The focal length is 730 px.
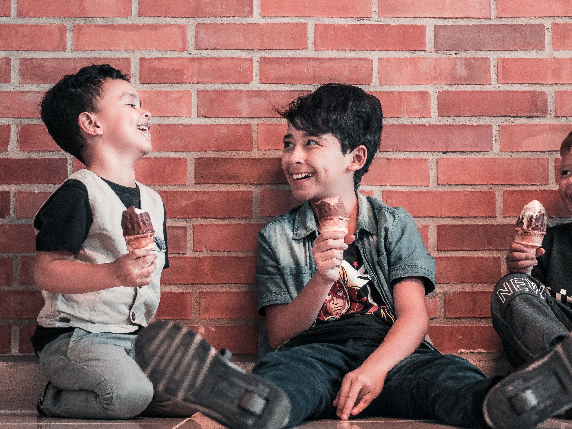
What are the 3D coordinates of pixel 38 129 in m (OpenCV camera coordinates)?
(-0.75, -0.26, 2.25)

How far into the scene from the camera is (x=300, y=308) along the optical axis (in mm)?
1851

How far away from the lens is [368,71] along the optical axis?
2.28 metres

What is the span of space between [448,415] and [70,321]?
102cm

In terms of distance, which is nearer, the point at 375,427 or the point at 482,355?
the point at 375,427

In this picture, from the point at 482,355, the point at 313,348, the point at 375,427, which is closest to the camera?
the point at 375,427

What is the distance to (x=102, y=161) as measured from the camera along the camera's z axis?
6.76 ft

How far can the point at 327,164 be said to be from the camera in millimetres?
2062

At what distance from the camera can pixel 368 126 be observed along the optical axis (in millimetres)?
2128

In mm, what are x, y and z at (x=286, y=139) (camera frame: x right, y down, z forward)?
(1, -216, 2110)

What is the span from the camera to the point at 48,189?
223 cm

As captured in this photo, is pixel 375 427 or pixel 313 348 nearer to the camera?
pixel 375 427

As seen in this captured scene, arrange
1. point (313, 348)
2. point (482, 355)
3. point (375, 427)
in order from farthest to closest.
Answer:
point (482, 355) > point (313, 348) > point (375, 427)

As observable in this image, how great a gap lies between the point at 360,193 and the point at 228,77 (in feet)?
1.83

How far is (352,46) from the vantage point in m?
2.28

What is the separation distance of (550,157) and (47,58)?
5.21 feet

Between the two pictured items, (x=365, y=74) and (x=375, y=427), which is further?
(x=365, y=74)

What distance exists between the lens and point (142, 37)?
7.49 feet

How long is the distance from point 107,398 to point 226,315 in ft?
1.69

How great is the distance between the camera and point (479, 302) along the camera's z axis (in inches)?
86.7

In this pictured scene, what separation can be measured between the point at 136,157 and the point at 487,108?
1.08 m

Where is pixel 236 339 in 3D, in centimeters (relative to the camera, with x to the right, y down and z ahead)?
(-15, 38, 218)

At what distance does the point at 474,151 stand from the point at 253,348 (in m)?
0.92
